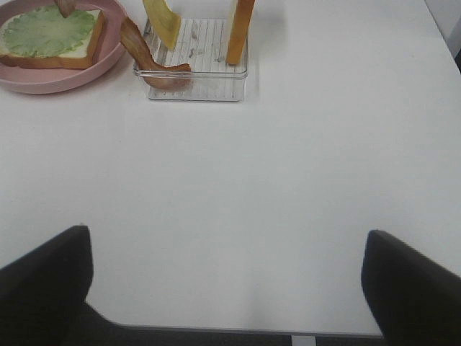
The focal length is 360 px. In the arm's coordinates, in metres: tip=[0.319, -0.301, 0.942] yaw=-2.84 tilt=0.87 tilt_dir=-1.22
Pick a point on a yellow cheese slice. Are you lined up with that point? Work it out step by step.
Yellow cheese slice: at (166, 21)
Going straight down, the gripper lands at: (238, 318)
Gap right in the image ≈ -0.093 m
Gap up in the image ≈ 0.377 m
Image right, in the arm's axes = (cos(yaw), sin(yaw)) = (cos(-2.84), sin(-2.84)) = (-0.955, -0.297)
Image up, in the arm's axes = (-sin(yaw), cos(yaw)) = (0.297, -0.955)
Move = gap right · image right + gap up · image up = -0.093 · (-0.955, -0.297) + 0.377 · (0.297, -0.955) = (0.201, -0.332) m
Target = tip + move = (0.319, -0.301) + (0.201, -0.332) = (0.520, -0.633) m
Distance to move = √(0.201² + (-0.332)²) = 0.388 m
Lined up (within 0.02 m)? 0.388 ≥ 0.02, so no
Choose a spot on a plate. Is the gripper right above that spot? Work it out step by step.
Plate: at (27, 81)
Going straight down, the gripper lands at: (238, 318)
Gap right in the image ≈ -0.264 m
Gap up in the image ≈ 0.283 m
Image right, in the arm's axes = (cos(yaw), sin(yaw)) = (cos(-2.84), sin(-2.84)) = (-0.955, -0.297)
Image up, in the arm's axes = (-sin(yaw), cos(yaw)) = (0.297, -0.955)
Move = gap right · image right + gap up · image up = -0.264 · (-0.955, -0.297) + 0.283 · (0.297, -0.955) = (0.336, -0.192) m
Target = tip + move = (0.319, -0.301) + (0.336, -0.192) = (0.655, -0.493) m
Distance to move = √(0.336² + (-0.192)²) = 0.387 m
Lined up (within 0.02 m)? 0.387 ≥ 0.02, so no
